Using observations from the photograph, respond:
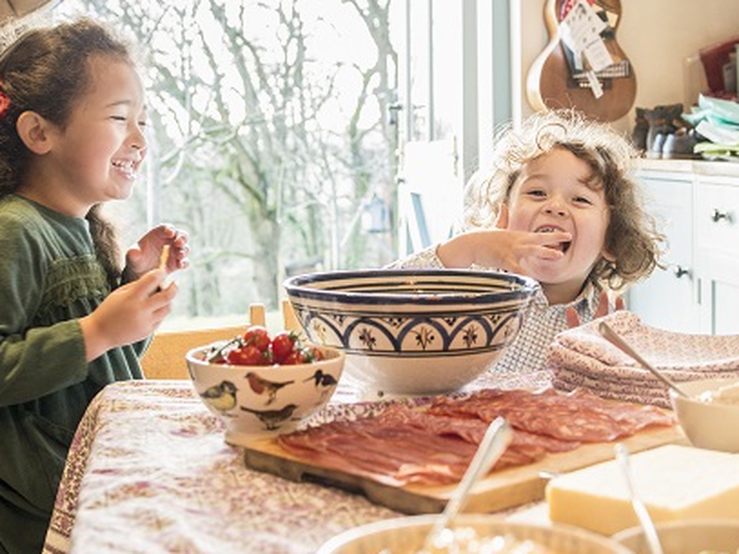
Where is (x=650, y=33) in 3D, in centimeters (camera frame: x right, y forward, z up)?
(90, 378, 78)

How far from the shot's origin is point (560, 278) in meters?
1.97

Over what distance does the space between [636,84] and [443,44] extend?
2.68 feet

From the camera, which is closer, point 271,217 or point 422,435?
point 422,435

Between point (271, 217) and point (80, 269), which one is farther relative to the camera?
point (271, 217)

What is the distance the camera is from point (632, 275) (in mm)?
2056

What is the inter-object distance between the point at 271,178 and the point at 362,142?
1.47 ft

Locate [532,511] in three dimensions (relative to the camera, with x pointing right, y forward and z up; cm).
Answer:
(12, 85, -17)

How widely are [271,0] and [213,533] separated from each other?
4.61 m

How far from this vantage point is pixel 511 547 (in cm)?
59

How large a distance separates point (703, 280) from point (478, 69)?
3.89 ft

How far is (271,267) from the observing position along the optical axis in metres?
5.56

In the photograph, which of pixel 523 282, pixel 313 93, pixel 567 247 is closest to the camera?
pixel 523 282

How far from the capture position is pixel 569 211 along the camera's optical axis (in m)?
1.96

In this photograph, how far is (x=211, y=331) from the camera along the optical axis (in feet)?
6.14

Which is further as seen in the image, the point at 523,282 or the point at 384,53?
the point at 384,53

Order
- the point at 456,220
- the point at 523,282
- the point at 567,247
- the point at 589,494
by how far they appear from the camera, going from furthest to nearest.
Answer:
1. the point at 456,220
2. the point at 567,247
3. the point at 523,282
4. the point at 589,494

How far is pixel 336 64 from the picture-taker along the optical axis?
17.6 feet

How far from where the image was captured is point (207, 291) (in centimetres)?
552

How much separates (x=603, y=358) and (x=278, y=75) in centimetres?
421

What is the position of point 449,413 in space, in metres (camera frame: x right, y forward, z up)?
(0.07, 1.10, -0.13)

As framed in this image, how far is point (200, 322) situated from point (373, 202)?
0.96 m

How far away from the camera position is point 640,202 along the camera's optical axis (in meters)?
2.11
